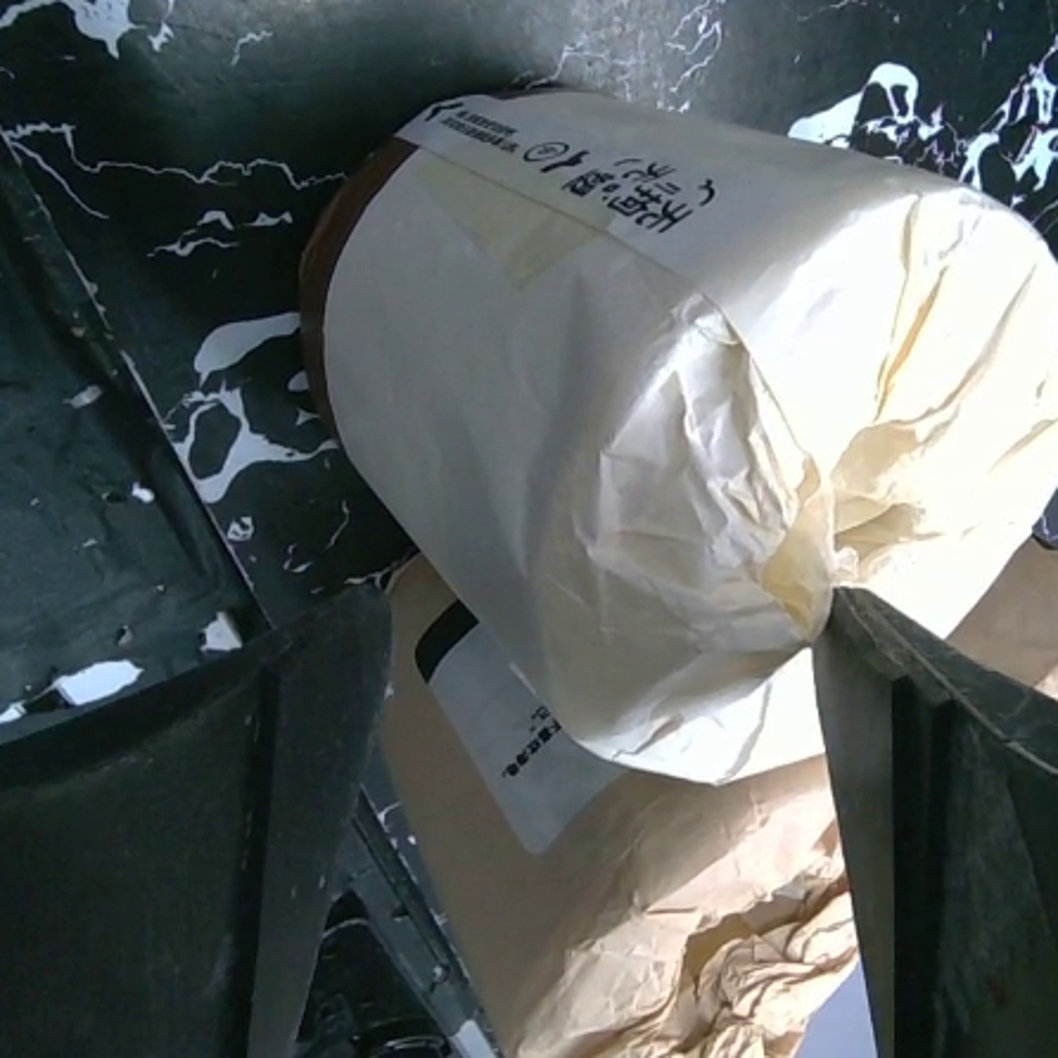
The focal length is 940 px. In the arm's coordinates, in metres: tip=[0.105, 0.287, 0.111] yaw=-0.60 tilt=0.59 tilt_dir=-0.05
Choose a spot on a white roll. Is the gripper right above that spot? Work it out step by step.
White roll: at (679, 375)
Spot straight below the gripper: (601, 602)
Gap right in the image ≈ 0.003 m
Gap up in the image ≈ 0.047 m
Image right, in the arm's axes = (cos(yaw), sin(yaw)) = (cos(-0.60), sin(-0.60)) = (0.825, -0.565)
Image up, in the arm's axes = (-sin(yaw), cos(yaw)) = (0.565, 0.825)
Move = gap right × image right + gap up × image up = 0.003 × (0.825, -0.565) + 0.047 × (0.565, 0.825) = (0.029, 0.037) m
Target = tip + move = (0.105, 0.287) + (0.029, 0.037) = (0.134, 0.324) m
Distance to move = √(0.029² + 0.037²) = 0.047 m
Lined up (within 0.02 m)? 0.047 ≥ 0.02, so no
